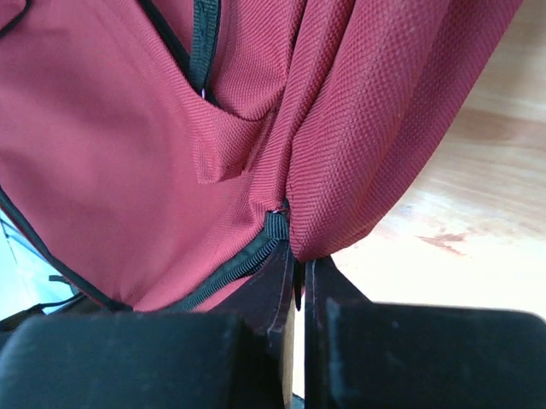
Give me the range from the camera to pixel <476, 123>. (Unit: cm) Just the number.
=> 15.8
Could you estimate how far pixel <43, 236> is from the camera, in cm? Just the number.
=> 28.9
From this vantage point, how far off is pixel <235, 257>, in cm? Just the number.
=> 17.2
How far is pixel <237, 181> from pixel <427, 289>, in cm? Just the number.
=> 12.5
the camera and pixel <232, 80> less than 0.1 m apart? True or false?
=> false
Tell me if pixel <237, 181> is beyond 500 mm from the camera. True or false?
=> false
